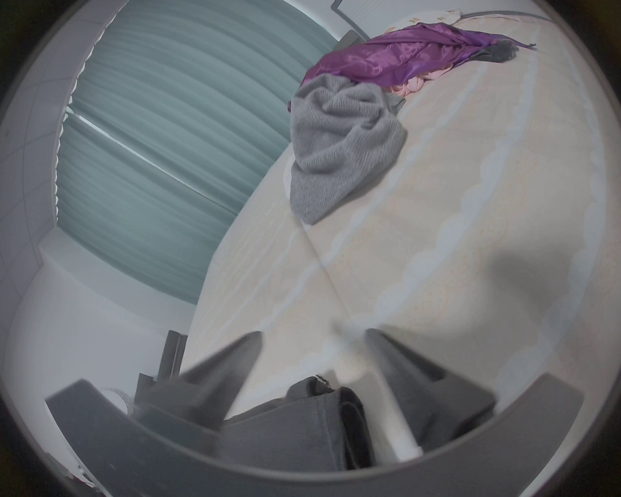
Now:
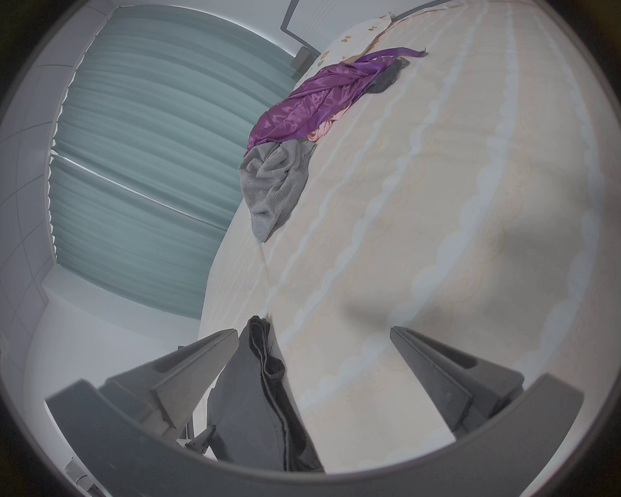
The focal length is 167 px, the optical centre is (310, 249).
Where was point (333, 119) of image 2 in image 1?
[426, 78]
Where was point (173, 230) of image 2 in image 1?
[180, 206]
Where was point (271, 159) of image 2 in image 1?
[351, 91]
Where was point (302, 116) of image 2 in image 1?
[389, 61]
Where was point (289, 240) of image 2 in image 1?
[399, 220]
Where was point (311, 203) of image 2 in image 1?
[445, 159]
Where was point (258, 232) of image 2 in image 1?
[307, 206]
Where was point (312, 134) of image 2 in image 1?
[397, 88]
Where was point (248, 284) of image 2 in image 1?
[274, 289]
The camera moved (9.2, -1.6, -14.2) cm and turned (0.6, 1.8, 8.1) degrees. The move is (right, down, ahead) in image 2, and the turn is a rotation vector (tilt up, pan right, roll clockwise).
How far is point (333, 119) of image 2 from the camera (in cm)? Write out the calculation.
Same point in image 1: (426, 78)
Lens distortion: too large to triangulate
Estimated depth: about 30.9 cm
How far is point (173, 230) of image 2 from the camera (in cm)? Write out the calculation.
Same point in image 1: (180, 206)
Lens distortion: too large to triangulate
Estimated depth: about 140.0 cm
